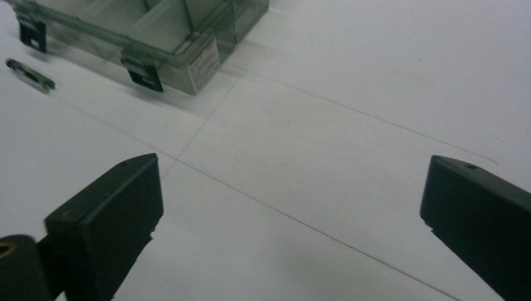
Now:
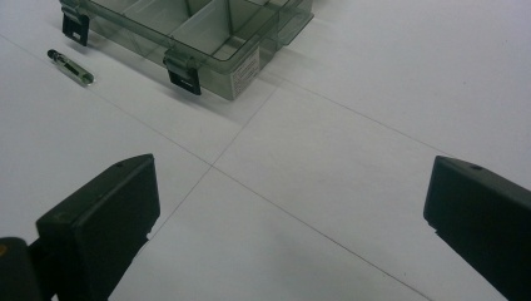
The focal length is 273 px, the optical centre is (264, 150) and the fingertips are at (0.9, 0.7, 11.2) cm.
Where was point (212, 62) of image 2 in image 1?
[167, 57]
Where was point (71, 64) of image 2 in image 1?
[31, 72]
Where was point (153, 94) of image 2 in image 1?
[115, 95]
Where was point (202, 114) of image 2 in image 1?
[165, 111]
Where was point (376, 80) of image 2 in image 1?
[335, 64]
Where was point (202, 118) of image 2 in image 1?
[165, 114]
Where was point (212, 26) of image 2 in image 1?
[169, 24]
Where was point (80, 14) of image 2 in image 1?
[36, 21]
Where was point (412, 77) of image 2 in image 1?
[370, 58]
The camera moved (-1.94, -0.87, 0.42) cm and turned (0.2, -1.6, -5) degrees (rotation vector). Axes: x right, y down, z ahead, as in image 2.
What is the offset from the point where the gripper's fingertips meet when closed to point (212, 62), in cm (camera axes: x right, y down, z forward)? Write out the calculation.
Match in image 1: (167, 57)
Lens distortion: small
Without the rotation = (167, 57) rotated by (-0.2, 1.6, 5) degrees = (184, 51)
Parallax in x = 184 - 212 = -28 px
Pixels from centre = 184 - 264 = -80 px
Depth = (focal length * move right - pixels from centre * move ahead) / parallax = (273 * (-1.94) - (-80) * 0.42) / (-28) = (-529.62 - (-33.6)) / (-28) = -496.02 / (-28) = 17.7 cm
Right of the camera = (x - centre x) * depth / focal length = (212 - 264) * 17.7 / 273 = -3.4 cm
Down from the camera = (y - centre y) * depth / focal length = (62 - 150) * 17.7 / 273 = -5.7 cm
From the fingertips = (right, down, depth) - fingertips = (-3.4, -5.7, 17.7) - (0.9, 0.7, 11.2) = (-4.3, -6.4, 6.5) cm
Would the fingertips close on that exact spot? no
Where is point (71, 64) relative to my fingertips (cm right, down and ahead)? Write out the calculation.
Match in image 1: (31, 72)
Lens distortion: small
Without the rotation = (31, 72) rotated by (-0.2, 1.6, 5) degrees = (51, 56)
Parallax in x = 51 - 71 = -20 px
Pixels from centre = 51 - 264 = -213 px
Depth = (focal length * move right - pixels from centre * move ahead) / parallax = (273 * (-1.94) - (-213) * 0.42) / (-20) = (-529.62 - (-89.46)) / (-20) = -440.16 / (-20) = 22.0 cm
Right of the camera ≈ -15.8 cm
Down from the camera ≈ -7.0 cm
From the fingertips = (right, down, depth) - fingertips = (-15.8, -7.0, 22.0) - (0.9, 0.7, 11.2) = (-16.7, -7.7, 10.8) cm
Would the fingertips close on that exact spot? no
